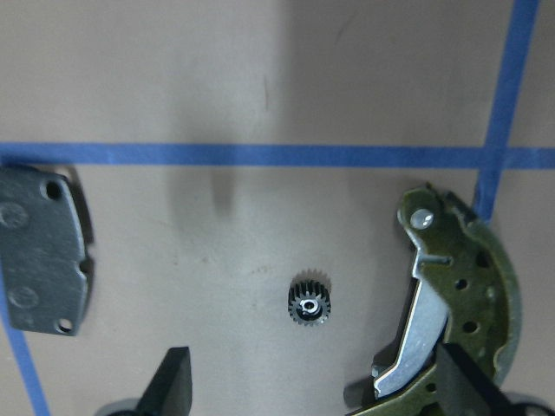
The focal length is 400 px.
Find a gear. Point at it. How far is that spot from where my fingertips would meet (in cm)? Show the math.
Where the fingertips would meet: pixel (311, 353), depth ~ 16.0 cm
Gear: pixel (309, 302), depth ~ 20.5 cm
Ahead = object depth - fingertip depth = 20.5 - 16.0 = 4.5 cm
Right of the fingertips ~ 0.3 cm
Down from the fingertips ~ -1.0 cm
Distance = sqrt(ahead**2 + right**2 + down**2) = sqrt(4.5**2 + 0.3**2 + (-1.0)**2) = 4.6 cm
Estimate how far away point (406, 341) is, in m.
0.21
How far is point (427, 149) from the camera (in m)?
0.18
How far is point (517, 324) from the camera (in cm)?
17.8
